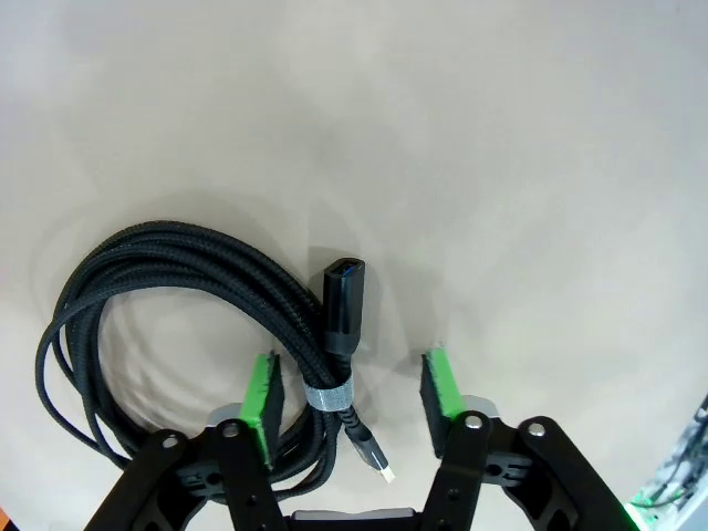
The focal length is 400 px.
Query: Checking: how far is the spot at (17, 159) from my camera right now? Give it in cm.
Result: Seen from the camera, the spot at (17, 159) lies at a depth of 11.7 cm.
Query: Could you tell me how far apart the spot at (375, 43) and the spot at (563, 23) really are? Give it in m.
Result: The segment joining the spot at (375, 43) and the spot at (563, 23) has a length of 0.067 m.
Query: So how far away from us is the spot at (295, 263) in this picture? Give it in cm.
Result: From the lens, the spot at (295, 263) is about 14.0 cm away.
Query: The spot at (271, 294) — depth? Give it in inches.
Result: The range from the camera to the spot at (271, 294) is 5.2 in.
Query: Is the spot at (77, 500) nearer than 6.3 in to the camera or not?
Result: no
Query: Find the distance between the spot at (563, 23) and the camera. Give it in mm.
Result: In this image, the depth of the spot at (563, 23) is roughly 105 mm.
